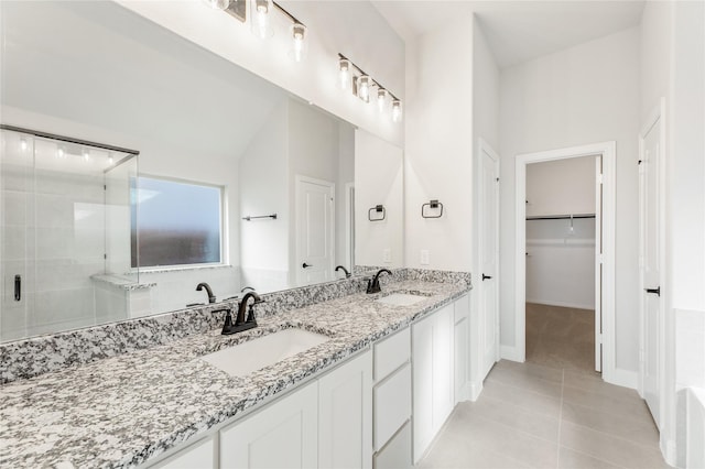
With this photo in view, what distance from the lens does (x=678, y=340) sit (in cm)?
170

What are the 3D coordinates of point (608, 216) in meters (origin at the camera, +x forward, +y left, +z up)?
(2.82, -2.30, 0.16)

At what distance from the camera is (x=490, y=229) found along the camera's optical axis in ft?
9.72

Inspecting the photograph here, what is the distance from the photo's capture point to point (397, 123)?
2.75m

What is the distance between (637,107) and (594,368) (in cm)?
241

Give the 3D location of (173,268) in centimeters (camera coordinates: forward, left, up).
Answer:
(125, 71, -13)

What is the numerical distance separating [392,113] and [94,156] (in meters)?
2.14

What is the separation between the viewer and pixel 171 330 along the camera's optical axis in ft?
3.89

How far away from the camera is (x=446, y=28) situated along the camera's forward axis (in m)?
2.65

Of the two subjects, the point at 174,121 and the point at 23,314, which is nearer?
the point at 23,314

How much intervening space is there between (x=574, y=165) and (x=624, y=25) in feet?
10.1

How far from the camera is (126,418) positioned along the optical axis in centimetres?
70

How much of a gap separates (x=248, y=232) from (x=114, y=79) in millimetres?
744

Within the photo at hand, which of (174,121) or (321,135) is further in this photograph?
(321,135)

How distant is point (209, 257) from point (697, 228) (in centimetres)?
251

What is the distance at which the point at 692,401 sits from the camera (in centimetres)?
163

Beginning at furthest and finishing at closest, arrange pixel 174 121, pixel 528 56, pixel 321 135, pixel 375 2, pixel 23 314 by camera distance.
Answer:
1. pixel 528 56
2. pixel 375 2
3. pixel 321 135
4. pixel 174 121
5. pixel 23 314

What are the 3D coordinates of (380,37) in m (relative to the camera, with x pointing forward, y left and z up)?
(2.53, -0.23, 1.58)

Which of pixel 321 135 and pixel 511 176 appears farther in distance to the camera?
pixel 511 176

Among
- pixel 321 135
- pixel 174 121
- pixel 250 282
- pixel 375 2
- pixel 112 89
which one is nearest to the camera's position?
pixel 112 89

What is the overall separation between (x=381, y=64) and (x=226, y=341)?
2.35m

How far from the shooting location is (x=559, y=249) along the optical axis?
557 cm

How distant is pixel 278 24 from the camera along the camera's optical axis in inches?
64.6
